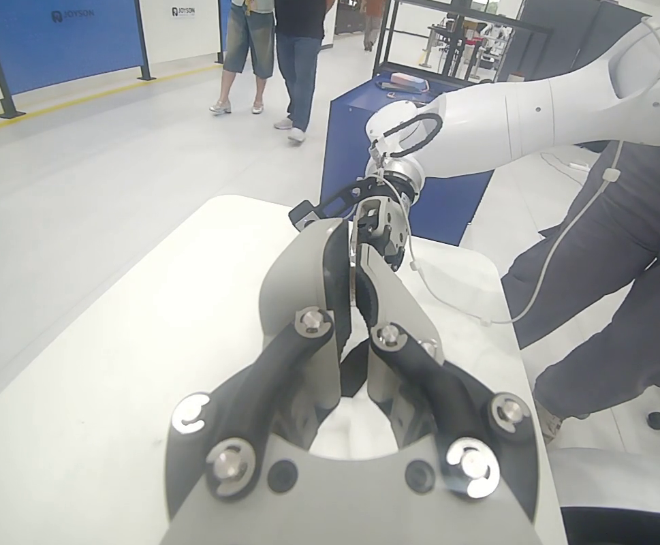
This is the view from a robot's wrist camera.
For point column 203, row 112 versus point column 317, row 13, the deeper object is point column 203, row 112.
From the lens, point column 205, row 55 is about four hundred twenty-three centimetres away.
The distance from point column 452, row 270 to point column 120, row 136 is two hundred sixty centimetres.
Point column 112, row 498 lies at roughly thirty centimetres from the camera.
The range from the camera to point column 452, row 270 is sixty centimetres.
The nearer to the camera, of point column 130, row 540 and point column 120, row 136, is point column 130, row 540.
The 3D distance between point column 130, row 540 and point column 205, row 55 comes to five hundred twenty-five centimetres.
